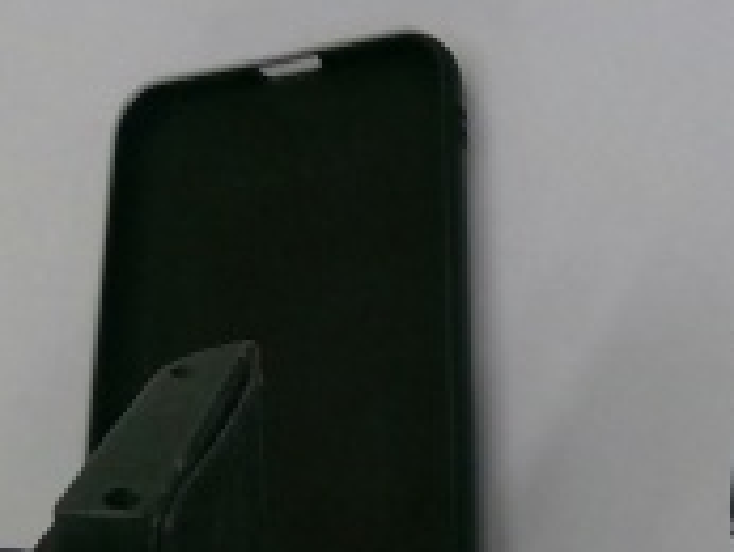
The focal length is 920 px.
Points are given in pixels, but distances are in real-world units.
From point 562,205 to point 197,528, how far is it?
0.383 feet

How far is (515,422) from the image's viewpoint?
0.549 feet

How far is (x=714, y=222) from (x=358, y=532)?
0.086 meters

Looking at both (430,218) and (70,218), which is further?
(70,218)

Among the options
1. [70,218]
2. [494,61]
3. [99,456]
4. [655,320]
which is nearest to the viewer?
[99,456]

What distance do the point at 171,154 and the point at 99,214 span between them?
0.023m

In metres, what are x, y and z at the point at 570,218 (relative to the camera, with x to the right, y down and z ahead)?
(0.039, -0.011, 0.175)

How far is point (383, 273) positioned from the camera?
183 millimetres

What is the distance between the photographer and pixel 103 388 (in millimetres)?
196

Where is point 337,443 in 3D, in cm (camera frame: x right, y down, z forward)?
(-0.6, 3.2, 17.6)

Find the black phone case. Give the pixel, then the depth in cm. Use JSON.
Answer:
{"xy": [320, 375], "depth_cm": 18.1}

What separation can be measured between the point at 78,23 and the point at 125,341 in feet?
0.283

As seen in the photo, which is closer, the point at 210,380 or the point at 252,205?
the point at 210,380

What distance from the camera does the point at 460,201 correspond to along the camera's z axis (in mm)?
182

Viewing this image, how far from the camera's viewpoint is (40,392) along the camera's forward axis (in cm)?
20.7

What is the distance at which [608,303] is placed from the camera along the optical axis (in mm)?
168

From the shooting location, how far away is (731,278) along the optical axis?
6.33 inches

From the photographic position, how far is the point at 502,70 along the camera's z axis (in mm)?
190
